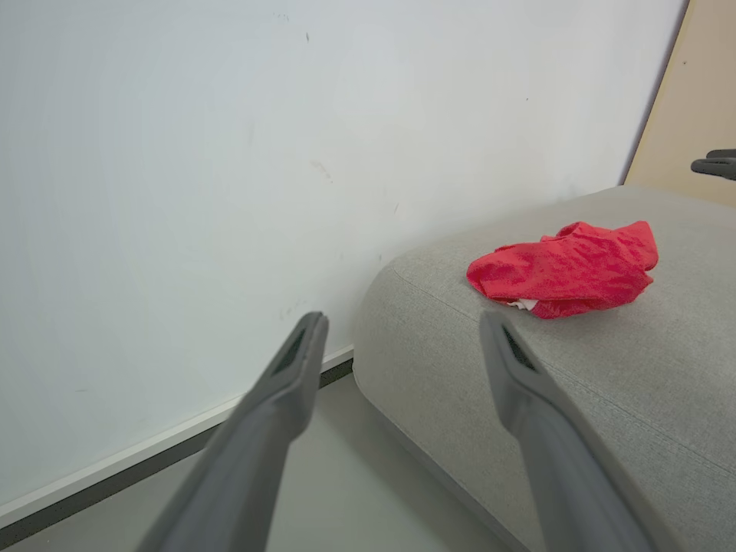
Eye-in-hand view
> What's the depth to point (254,428), in inches? Digits only.
2.8
> is the camera less than 10 inches away from point (138,501)
no
> Between point (628,387) and point (290,518), which is at greater depth?
point (290,518)
> What depth would a depth sensor at the camera report for point (553,497), in inches? Digits only.
2.4
> Estimate depth: point (370,353). Give it in inches. Digits only.
21.8
> How far into the scene is point (250,140), counting from the camera, in inches? Digits only.
18.8
